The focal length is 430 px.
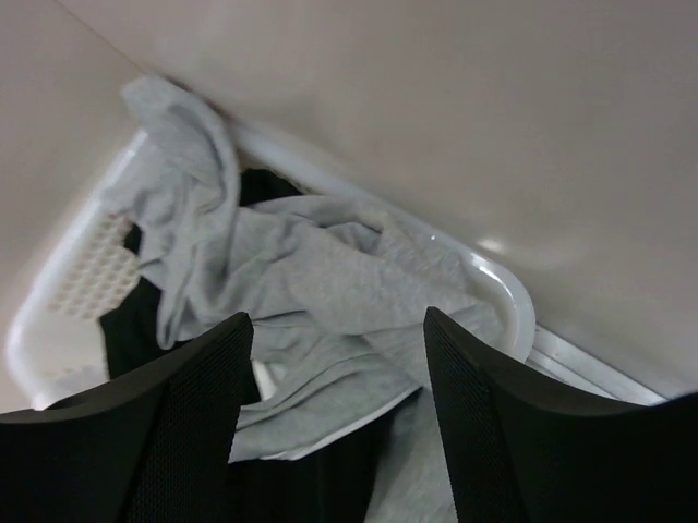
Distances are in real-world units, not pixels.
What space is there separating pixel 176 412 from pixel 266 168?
0.867 ft

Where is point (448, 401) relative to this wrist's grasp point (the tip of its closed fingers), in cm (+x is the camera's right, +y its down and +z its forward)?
(3.1, 1.8, -3.4)

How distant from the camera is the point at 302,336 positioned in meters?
0.307

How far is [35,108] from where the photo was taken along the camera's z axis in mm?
294

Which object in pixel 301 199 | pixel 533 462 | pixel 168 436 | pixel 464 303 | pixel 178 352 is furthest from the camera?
pixel 301 199

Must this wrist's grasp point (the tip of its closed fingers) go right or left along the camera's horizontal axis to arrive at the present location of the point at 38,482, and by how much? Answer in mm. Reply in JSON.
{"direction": "left", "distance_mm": 35}

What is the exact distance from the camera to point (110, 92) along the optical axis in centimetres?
33.0

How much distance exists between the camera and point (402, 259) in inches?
10.43

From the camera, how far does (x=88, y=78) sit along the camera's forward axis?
0.312m

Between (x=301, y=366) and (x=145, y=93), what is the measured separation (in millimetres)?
215

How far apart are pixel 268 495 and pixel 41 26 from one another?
33.6 cm

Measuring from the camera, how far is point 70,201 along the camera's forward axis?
349 mm

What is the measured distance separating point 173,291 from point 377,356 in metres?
0.162

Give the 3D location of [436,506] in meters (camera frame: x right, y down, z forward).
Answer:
(0.046, 0.129, 0.227)

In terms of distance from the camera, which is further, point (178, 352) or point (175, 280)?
point (175, 280)

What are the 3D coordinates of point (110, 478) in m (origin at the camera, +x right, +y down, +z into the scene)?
(-0.037, 0.033, 0.065)

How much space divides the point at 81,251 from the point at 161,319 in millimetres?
104

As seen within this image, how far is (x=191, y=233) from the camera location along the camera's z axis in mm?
324

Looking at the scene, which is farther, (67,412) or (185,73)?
(185,73)

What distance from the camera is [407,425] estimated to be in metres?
0.261

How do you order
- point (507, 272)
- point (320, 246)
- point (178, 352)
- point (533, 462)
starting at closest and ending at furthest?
point (533, 462) → point (178, 352) → point (507, 272) → point (320, 246)

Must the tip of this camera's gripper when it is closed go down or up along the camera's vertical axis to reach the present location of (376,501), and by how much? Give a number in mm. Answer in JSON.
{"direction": "down", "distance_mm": 115}

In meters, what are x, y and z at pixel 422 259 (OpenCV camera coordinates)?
(0.044, -0.003, 0.264)

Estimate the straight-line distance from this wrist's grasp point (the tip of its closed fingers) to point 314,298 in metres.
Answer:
0.109

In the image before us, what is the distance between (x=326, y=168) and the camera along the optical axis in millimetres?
286

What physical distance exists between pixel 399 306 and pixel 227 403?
11.7 cm

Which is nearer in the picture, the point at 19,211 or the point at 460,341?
the point at 460,341
